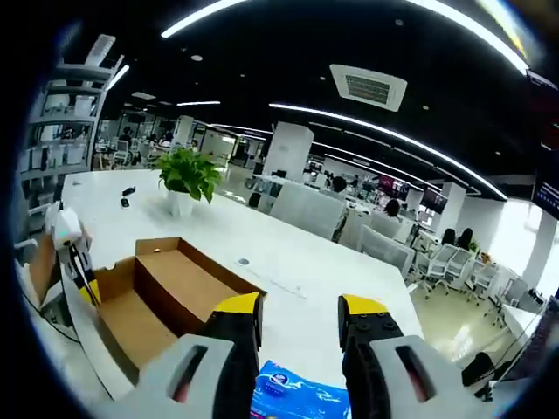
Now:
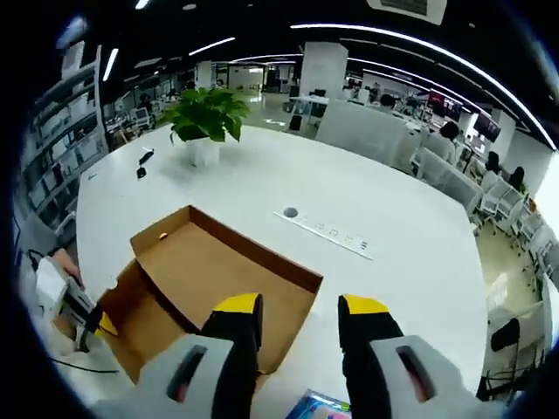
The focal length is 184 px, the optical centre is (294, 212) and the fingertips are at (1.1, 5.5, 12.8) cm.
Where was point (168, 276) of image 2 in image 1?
[165, 277]
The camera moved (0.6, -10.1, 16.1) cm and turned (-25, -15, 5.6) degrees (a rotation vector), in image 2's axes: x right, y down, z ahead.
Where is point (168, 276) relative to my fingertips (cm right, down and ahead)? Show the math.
In image 1: (165, 277)
Lens distortion: too large to triangulate
Estimated depth ≈ 22.9 cm
Right of the camera ≈ -20.1 cm
Down from the camera ≈ 10.1 cm
Offset = (right, down, depth) − fingertips = (-20.1, 10.1, 22.9) − (1.1, 5.5, 12.8) = (-21.2, 4.6, 10.1) cm
Would closing now pinch that exact spot? no
